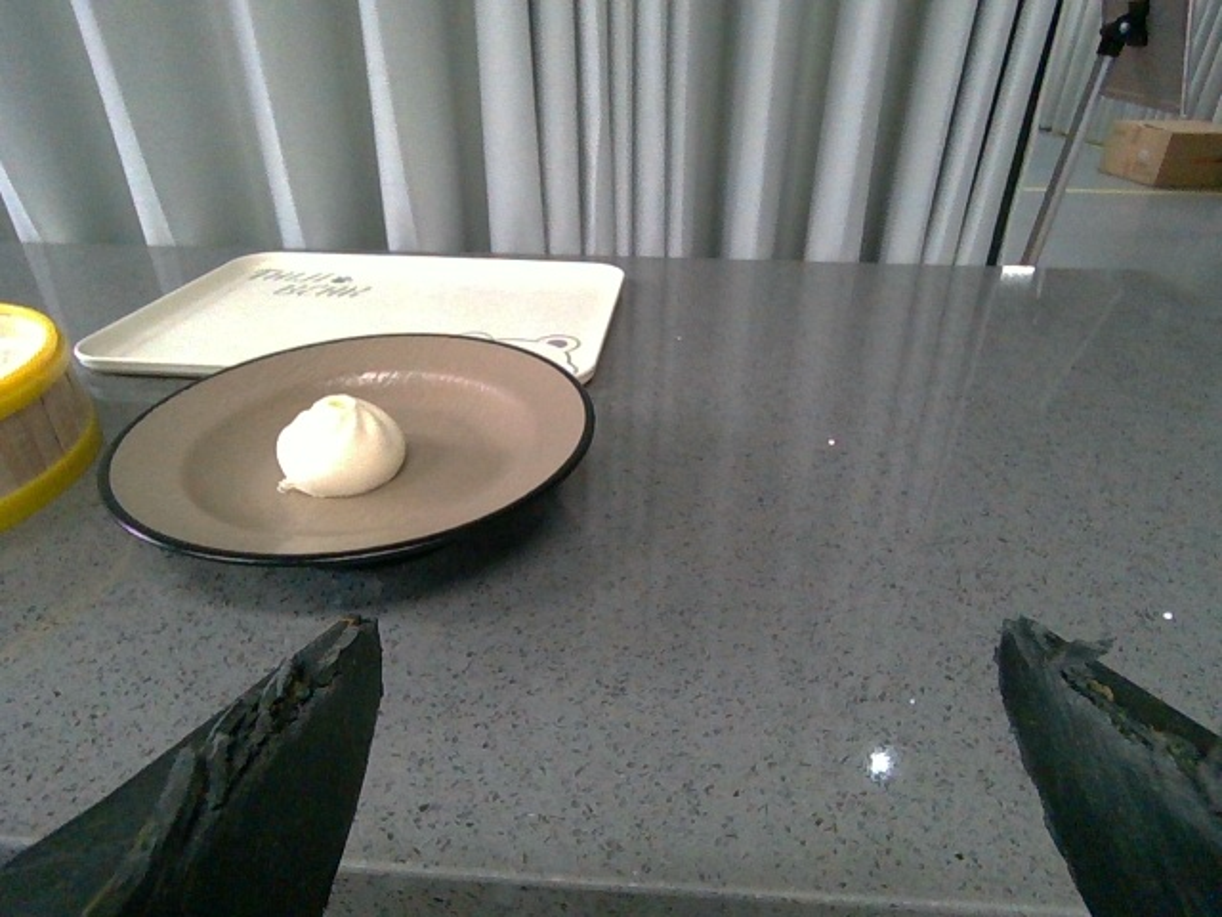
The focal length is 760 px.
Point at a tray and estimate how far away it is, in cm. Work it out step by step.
Position in the image: (264, 304)
Opposite edges: (135, 312), (610, 319)
Apparent size = √((610 - 135)² + (319 - 312)²) = 475 px
Real size ≈ 38.3 cm
Depth = focal length · real size / apparent size = 760 · 38.3 / 475 = 61.3 cm
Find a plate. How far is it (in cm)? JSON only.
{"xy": [493, 419], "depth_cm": 41.9}
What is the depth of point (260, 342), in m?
0.58
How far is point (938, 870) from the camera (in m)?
0.22
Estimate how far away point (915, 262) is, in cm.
79.2
